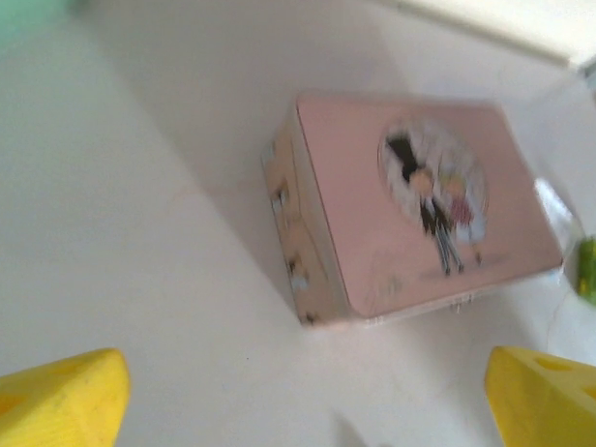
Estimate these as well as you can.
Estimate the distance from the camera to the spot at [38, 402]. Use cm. 6.7 cm
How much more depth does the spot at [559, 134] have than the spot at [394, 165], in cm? 28.4 cm
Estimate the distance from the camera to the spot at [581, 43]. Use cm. 66.8 cm
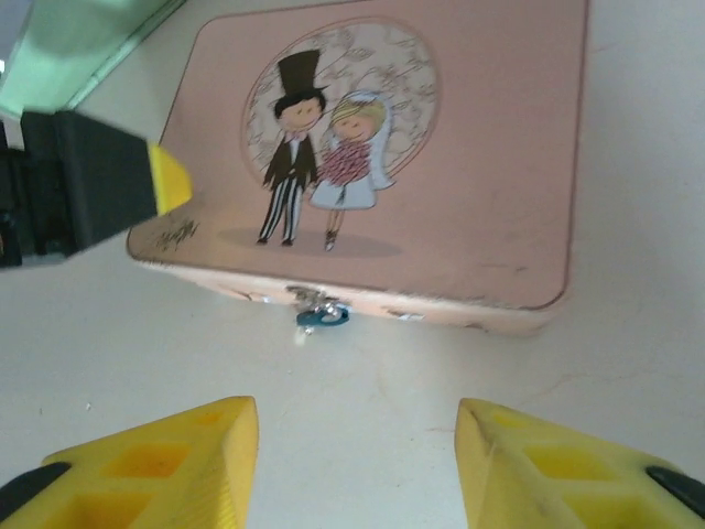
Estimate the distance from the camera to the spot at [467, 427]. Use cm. 8.5 cm
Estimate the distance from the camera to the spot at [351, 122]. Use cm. 23.2 cm
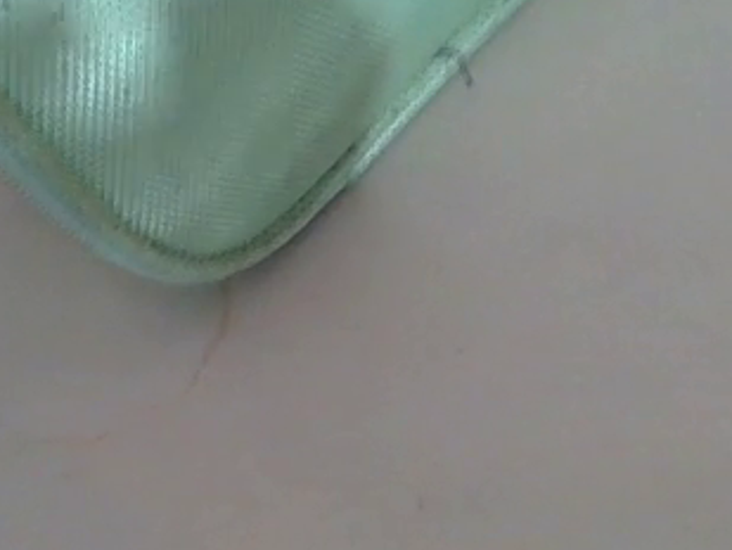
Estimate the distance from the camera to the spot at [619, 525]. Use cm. 14.9 cm
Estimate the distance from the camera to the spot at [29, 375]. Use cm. 21.0 cm
